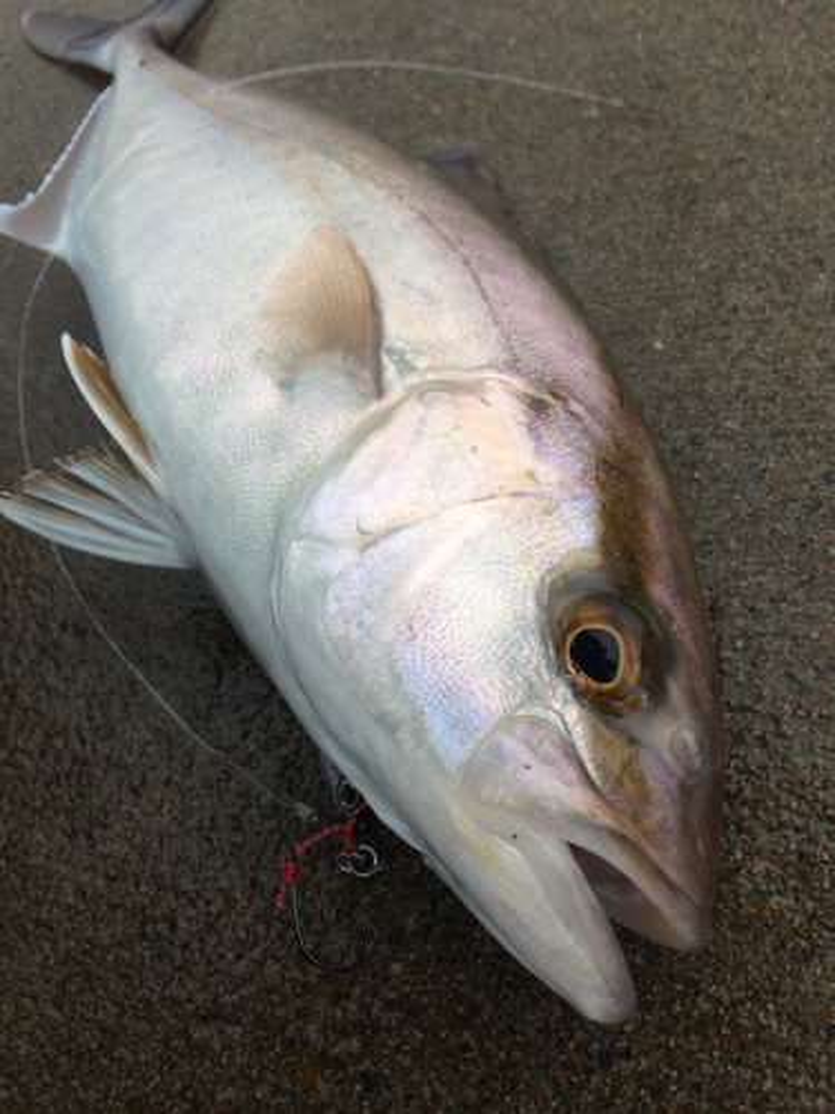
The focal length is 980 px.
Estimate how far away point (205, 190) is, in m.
0.250
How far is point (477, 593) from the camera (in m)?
0.181
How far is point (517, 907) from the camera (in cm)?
17.2
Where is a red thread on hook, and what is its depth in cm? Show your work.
Position in the image: (310, 843)
Edge pixels: (277, 898), (366, 807)
Size in pixels = √((366 − 277)² + (898 − 807)²) = 127 px
True size ≈ 3.2 cm
Distance from the camera = focal length × true size / size in pixels = 980 × 3.2 / 127 = 24.7 cm
